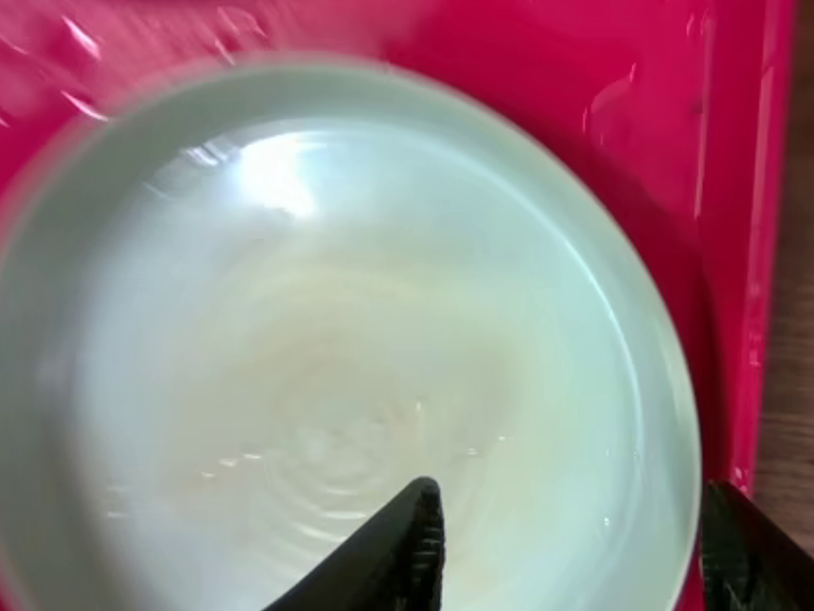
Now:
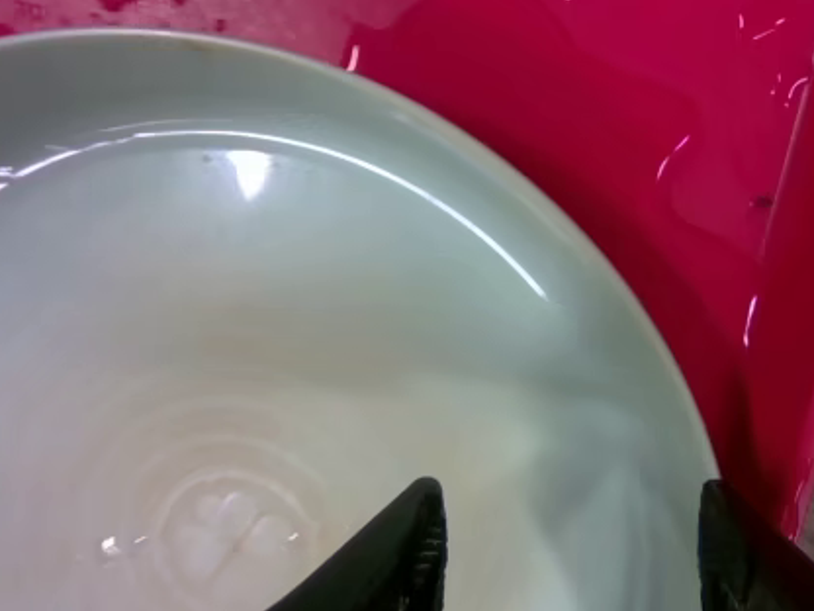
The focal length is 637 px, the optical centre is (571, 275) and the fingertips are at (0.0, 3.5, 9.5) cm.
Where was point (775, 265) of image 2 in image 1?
[712, 161]
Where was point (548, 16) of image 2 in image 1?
[517, 4]
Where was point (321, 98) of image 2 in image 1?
[375, 97]
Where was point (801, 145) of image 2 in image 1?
[715, 63]
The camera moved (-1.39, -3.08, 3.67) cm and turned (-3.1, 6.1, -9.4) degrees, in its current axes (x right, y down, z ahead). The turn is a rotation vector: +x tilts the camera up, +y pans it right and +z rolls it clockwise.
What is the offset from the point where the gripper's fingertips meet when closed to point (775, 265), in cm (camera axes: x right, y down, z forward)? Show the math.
In image 1: (712, 161)
Lens distortion: small
Corrected for the turn = (712, 161) rotated by (3.1, -6.1, 9.4) degrees = (663, 147)
Shift in y = 147 − 265 = -118 px
Pixels from centre = 147 − 275 = -128 px
Depth = (focal length × move down − pixels from centre × move ahead) / shift = (637 × (-3.08) − (-128) × 3.67) / (-118) = (-1961.96 − (-469.76)) / (-118) = -1492.2 / (-118) = 12.6 cm
Right of the camera = (x − centre x) × depth / focal length = (775 − 571) × 12.6 / 637 = 4.0 cm
Down from the camera = (y − centre y) × depth / focal length = (265 − 275) × 12.6 / 637 = -0.2 cm
Offset = (right, down, depth) − fingertips = (4.0, -0.2, 12.6) − (0.0, 3.5, 9.5) = (4.0, -3.7, 3.1) cm
If I closed now, would that point be between the fingertips? no
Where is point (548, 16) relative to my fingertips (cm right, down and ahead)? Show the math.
In image 1: (517, 4)
Lens distortion: small
Corrected for the turn = (517, 4) rotated by (3.1, -6.1, 9.4) degrees = (496, -52)
Shift in y = -52 − 16 = -68 px
Pixels from centre = -52 − 275 = -327 px
Depth = (focal length × move down − pixels from centre × move ahead) / shift = (637 × (-3.08) − (-327) × 3.67) / (-68) = (-1961.96 − (-1200.09)) / (-68) = -761.87 / (-68) = 11.2 cm
Right of the camera = (x − centre x) × depth / focal length = (548 − 571) × 11.2 / 637 = -0.4 cm
Down from the camera = (y − centre y) × depth / focal length = (16 − 275) × 11.2 / 637 = -4.6 cm
Offset = (right, down, depth) − fingertips = (-0.4, -4.6, 11.2) − (0.0, 3.5, 9.5) = (-0.4, -8.1, 1.7) cm
If I closed now, would that point be between the fingertips? no
